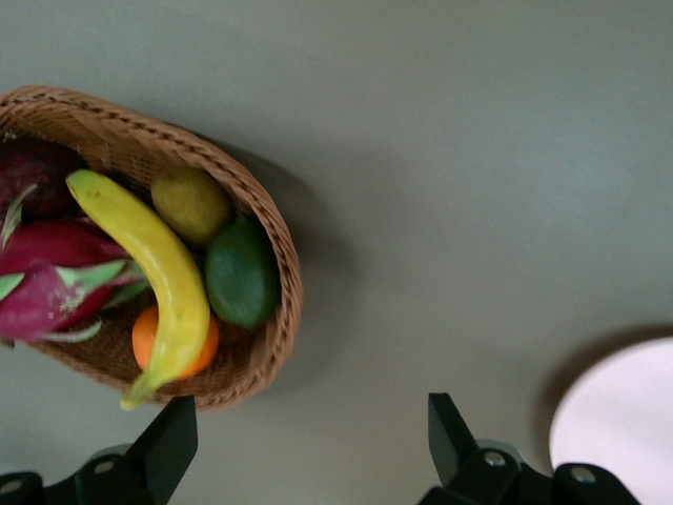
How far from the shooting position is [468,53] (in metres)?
0.312

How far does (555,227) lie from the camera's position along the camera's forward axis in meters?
0.328

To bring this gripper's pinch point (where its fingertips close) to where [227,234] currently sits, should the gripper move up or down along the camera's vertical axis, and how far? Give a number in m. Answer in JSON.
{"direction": "up", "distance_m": 0.076}

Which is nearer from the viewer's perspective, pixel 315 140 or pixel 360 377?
pixel 315 140

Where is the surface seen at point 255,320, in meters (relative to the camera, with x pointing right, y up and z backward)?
(-0.067, -0.053, -0.324)

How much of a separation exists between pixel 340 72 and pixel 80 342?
1.139 ft

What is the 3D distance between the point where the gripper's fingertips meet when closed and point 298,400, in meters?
0.267

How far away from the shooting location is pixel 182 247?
12.66 inches

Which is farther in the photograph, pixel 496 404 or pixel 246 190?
pixel 496 404

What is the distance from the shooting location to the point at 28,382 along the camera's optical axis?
1.575 ft

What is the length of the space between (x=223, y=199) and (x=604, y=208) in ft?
0.994

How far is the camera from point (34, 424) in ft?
1.623

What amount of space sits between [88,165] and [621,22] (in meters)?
0.460

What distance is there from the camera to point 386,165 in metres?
0.343

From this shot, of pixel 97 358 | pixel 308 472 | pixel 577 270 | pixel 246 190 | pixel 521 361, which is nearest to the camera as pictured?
pixel 246 190

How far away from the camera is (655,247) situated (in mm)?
317

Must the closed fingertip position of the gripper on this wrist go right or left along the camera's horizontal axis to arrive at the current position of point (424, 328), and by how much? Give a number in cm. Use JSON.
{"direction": "right", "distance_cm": 8.8}

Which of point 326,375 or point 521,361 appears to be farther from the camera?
point 326,375

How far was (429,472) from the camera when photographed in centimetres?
40.3

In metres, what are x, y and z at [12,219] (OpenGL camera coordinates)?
(-0.257, 0.027, -0.316)

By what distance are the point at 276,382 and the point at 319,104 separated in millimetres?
271

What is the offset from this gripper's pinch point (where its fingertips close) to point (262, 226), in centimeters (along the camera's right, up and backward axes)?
(-5.1, 8.2, -16.4)

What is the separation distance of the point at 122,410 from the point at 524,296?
1.465 feet

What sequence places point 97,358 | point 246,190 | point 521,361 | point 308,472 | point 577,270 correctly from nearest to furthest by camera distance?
point 246,190
point 577,270
point 521,361
point 97,358
point 308,472

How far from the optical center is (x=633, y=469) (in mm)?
352

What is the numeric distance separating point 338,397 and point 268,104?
0.283m

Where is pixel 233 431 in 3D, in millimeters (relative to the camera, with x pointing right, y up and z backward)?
(-114, -193, -439)
